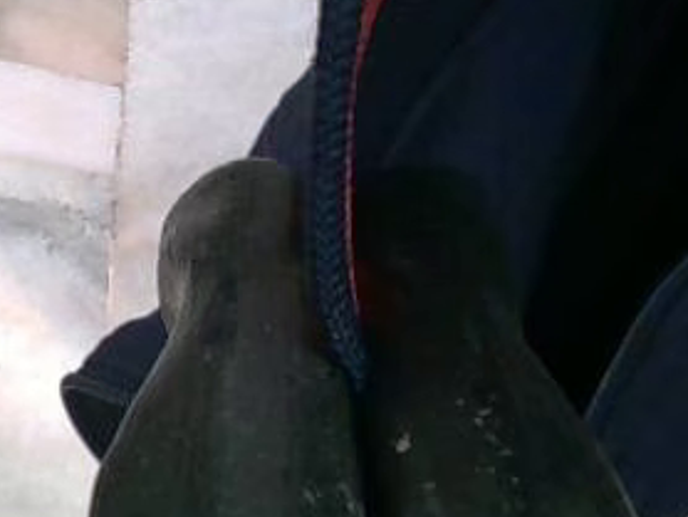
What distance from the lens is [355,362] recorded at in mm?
67

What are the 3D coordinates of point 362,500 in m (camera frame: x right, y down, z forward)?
(0.001, 0.015, 0.062)

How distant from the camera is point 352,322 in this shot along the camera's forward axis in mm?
69

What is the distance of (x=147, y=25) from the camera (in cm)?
103.8

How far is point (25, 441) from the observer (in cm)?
78.1

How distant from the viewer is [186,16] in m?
1.058

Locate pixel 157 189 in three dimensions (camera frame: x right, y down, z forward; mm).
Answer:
(-178, -66, 934)

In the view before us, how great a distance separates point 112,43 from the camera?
1014 millimetres

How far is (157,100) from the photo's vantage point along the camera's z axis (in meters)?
0.989

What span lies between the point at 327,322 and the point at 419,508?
0.047 feet

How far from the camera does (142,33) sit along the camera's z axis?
1030 millimetres

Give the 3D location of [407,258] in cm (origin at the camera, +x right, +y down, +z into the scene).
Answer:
(0.5, 0.0, 7.9)

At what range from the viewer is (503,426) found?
0.206 feet
